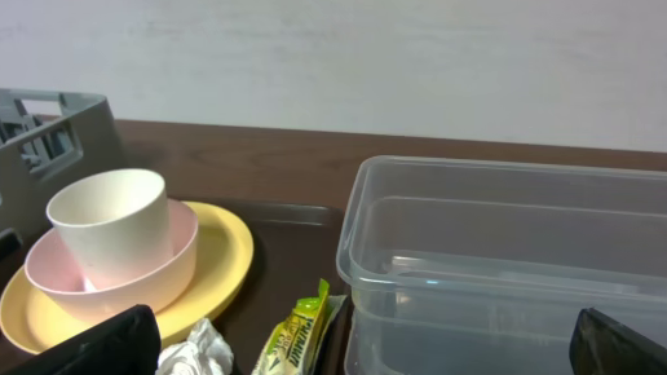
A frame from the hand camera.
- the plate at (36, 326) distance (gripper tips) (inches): 12.5
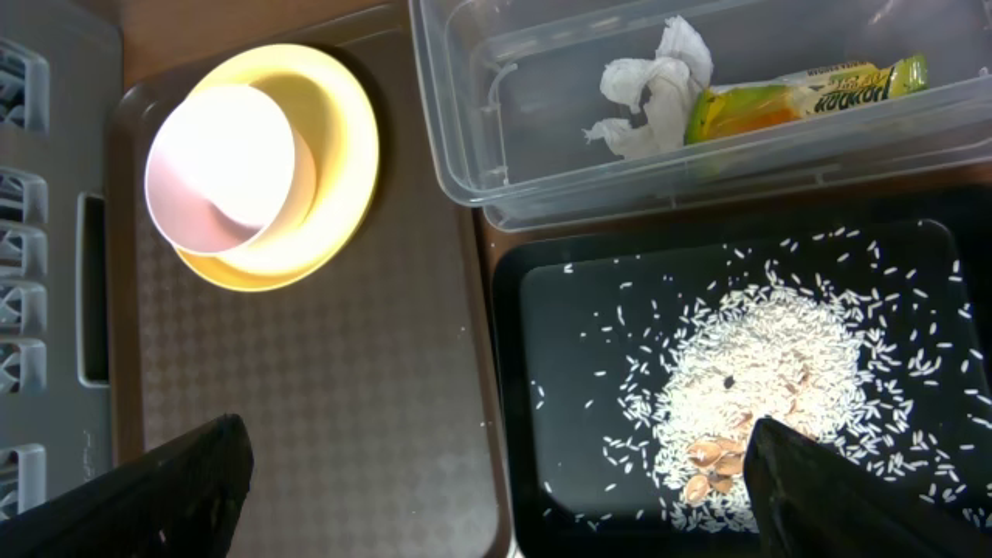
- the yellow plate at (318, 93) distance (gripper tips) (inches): 13.8
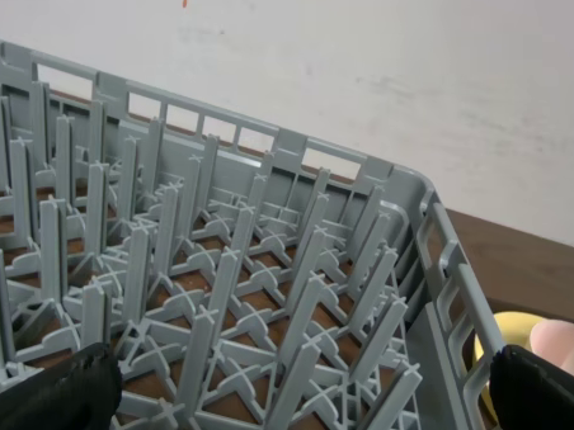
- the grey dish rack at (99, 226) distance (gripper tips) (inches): 10.6
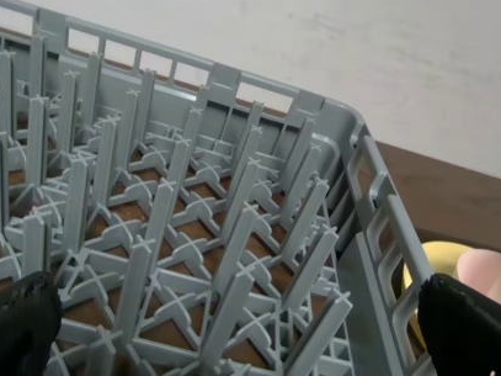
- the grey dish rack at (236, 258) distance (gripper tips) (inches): 7.1
